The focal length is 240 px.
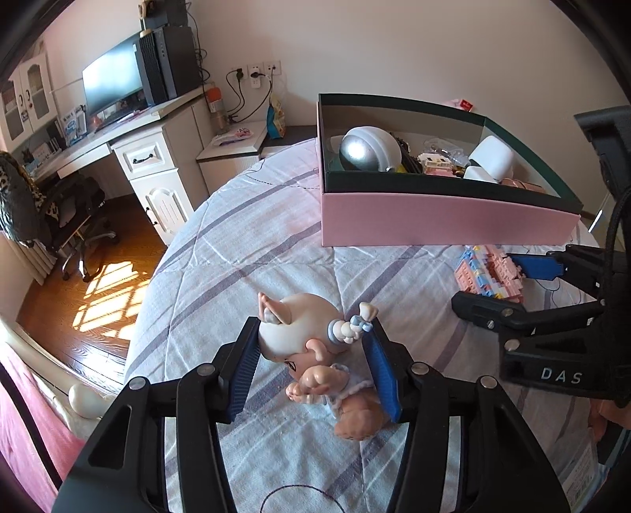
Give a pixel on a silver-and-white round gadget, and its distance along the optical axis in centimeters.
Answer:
[366, 152], 14.2 centimeters

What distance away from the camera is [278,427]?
0.095 metres

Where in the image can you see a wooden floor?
[98, 292]

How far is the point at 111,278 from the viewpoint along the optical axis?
42.57 inches

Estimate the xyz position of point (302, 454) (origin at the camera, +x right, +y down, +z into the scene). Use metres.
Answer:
(-0.004, 0.090, 0.086)

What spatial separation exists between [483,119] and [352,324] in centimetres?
41.0

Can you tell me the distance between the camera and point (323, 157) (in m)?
0.149

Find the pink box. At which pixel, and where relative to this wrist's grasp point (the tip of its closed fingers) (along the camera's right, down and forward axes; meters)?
(434, 217), offset (0.085, -0.064, 0.019)

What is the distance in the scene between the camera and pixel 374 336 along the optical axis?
0.307 ft

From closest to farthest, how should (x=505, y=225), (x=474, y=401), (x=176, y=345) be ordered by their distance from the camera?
(x=474, y=401)
(x=176, y=345)
(x=505, y=225)

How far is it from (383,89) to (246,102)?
721 mm

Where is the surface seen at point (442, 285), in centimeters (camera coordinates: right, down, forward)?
(8.8, 1.7, 14.5)

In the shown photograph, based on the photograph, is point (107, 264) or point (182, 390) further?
point (107, 264)

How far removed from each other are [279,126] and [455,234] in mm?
1108

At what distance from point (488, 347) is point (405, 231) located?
0.098 metres

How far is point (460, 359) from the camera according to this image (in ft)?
0.366

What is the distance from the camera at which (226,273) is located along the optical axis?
157 millimetres

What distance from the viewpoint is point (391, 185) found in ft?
0.445

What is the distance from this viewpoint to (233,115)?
111.3 centimetres

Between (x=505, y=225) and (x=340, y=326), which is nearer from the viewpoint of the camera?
(x=340, y=326)
